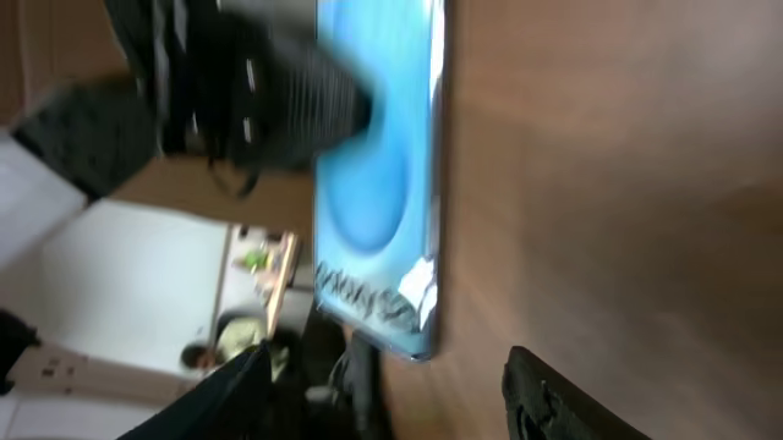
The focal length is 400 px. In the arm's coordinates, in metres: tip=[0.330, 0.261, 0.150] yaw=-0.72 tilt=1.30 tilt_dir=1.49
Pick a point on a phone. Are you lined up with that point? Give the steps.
Phone: pixel (372, 183)
Where the gripper would land, going straight down: (757, 384)
Error right in the picture ≈ -0.009 m
Error up in the picture ≈ 0.054 m
Picture right, in the arm's axes = (cos(yaw), sin(yaw)) = (cos(-0.72), sin(-0.72)) = (0.752, -0.659)
Picture up, in the arm's axes = (-sin(yaw), cos(yaw)) = (0.659, 0.752)
Move = error right · picture right + error up · picture up = -0.009 · (0.752, -0.659) + 0.054 · (0.659, 0.752) = (0.029, 0.047) m
Goal = tip + move = (0.330, 0.261) + (0.029, 0.047) = (0.359, 0.308) m
Length of the move = √(0.029² + 0.047²) = 0.055 m
Lined up (within 0.02 m)? 0.055 ≥ 0.02, so no
